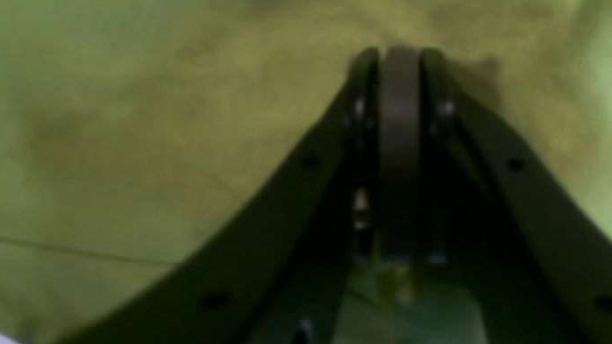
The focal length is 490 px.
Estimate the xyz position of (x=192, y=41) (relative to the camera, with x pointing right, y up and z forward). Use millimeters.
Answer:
(-26, 31, 122)

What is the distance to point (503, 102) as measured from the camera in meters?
0.102

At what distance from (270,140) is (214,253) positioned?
0.057 metres

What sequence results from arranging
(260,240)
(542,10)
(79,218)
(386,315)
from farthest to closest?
(79,218) → (386,315) → (542,10) → (260,240)

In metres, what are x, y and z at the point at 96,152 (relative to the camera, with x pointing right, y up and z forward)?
(-0.053, 0.006, 0.141)

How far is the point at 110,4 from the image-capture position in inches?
4.89

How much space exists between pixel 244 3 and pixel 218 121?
0.030 metres

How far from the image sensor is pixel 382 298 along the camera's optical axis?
11.9cm

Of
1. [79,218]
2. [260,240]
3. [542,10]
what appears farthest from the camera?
[79,218]

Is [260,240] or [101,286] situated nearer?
[260,240]

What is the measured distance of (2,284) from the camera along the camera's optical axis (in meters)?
0.167

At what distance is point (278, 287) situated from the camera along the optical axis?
0.064 m

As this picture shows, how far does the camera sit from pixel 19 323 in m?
0.171

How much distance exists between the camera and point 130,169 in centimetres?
13.9

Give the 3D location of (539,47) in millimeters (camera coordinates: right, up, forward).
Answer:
(50, 27, 96)

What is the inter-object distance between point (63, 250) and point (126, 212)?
0.083 feet

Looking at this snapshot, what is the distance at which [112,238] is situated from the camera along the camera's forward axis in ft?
0.489

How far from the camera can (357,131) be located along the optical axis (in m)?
0.091

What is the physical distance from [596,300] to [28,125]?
0.464ft

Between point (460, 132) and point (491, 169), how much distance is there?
14 millimetres

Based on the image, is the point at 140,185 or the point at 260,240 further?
the point at 140,185

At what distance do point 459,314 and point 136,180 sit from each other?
0.089 metres

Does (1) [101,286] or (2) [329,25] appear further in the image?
(1) [101,286]
